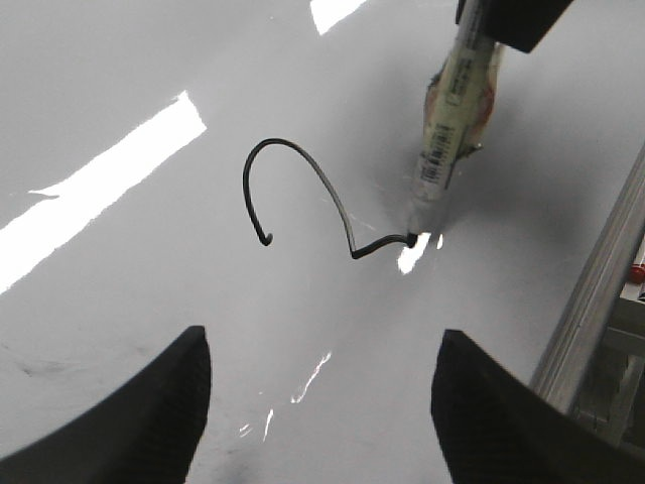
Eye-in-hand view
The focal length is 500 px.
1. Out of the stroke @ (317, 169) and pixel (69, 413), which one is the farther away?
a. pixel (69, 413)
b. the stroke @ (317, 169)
b.
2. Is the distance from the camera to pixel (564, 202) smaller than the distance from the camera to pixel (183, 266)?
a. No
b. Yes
a.
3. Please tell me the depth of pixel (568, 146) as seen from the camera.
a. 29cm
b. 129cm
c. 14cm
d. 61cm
a.
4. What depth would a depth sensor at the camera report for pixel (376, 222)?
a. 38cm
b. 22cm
b.
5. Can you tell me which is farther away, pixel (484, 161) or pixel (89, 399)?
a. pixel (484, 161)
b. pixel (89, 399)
a.
